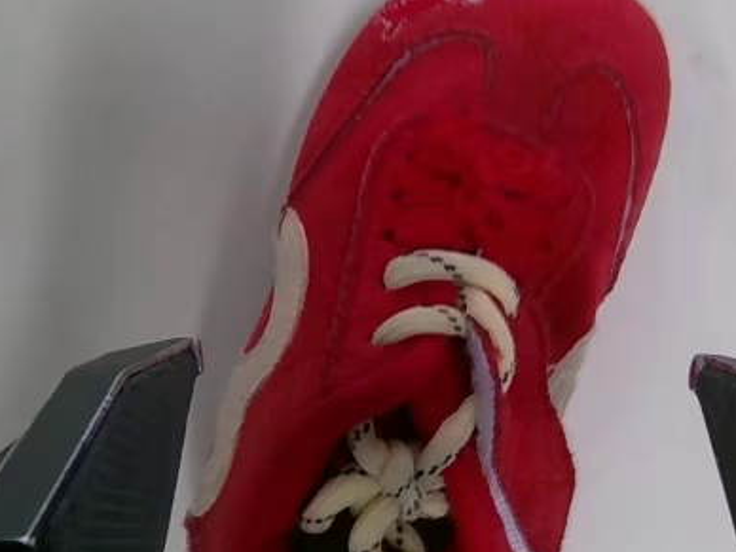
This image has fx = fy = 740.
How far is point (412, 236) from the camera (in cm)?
10.9
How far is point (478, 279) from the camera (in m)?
0.106
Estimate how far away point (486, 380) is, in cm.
10.4
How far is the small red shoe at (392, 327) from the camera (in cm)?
12.5
